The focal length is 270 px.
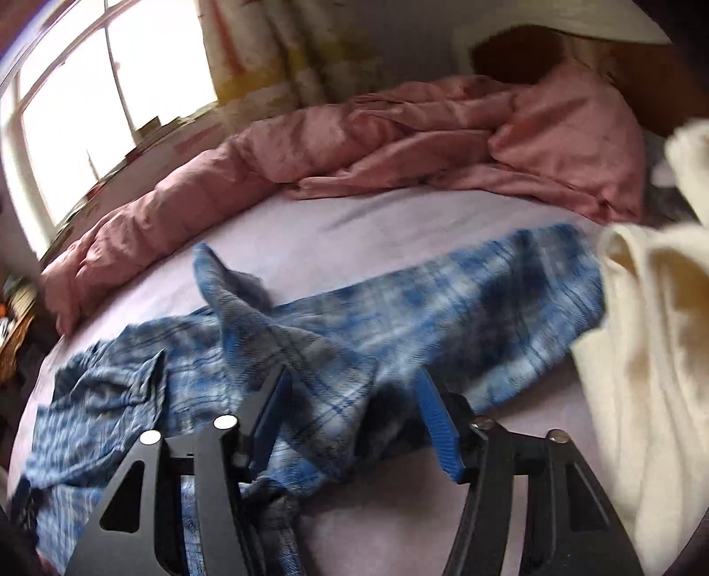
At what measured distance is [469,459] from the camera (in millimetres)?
62

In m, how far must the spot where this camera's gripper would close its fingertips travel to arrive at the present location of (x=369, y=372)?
0.01

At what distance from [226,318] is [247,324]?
1.2cm

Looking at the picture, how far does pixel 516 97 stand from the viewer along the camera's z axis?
0.978 feet

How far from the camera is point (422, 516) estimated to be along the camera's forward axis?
0.10 metres

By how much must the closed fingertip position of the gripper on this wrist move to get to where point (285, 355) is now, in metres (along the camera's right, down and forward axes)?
(-0.035, -0.008, 0.004)

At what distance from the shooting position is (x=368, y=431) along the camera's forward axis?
0.14m

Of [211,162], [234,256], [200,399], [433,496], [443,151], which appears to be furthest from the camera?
[211,162]

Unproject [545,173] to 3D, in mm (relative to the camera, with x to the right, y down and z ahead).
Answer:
(257, -168, 267)

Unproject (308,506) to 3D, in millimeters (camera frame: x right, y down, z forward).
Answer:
(-26, 120, 122)

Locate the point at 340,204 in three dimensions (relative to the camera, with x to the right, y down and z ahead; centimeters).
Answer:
(-2.2, -15.8, 43.9)

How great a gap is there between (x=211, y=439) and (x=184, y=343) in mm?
242

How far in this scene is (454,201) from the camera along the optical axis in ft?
1.08

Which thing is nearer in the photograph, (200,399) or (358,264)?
(200,399)

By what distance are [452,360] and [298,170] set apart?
0.52 m

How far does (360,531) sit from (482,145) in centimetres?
48.0

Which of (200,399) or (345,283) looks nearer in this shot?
(200,399)

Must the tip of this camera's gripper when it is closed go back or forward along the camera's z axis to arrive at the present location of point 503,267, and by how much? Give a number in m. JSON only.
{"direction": "forward", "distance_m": 0.038}

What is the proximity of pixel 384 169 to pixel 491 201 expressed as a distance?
0.595ft

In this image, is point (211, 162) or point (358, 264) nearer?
point (358, 264)

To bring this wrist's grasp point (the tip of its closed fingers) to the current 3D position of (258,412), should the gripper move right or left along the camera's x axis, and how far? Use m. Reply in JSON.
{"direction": "left", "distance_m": 0.033}

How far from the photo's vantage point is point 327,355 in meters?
0.14

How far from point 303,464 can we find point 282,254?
292mm

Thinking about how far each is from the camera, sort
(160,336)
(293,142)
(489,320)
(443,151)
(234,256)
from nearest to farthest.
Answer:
1. (489,320)
2. (160,336)
3. (443,151)
4. (234,256)
5. (293,142)

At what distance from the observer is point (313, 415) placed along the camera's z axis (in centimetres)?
12.1

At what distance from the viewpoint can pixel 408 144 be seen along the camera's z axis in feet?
1.23

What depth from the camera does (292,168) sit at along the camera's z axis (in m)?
0.53
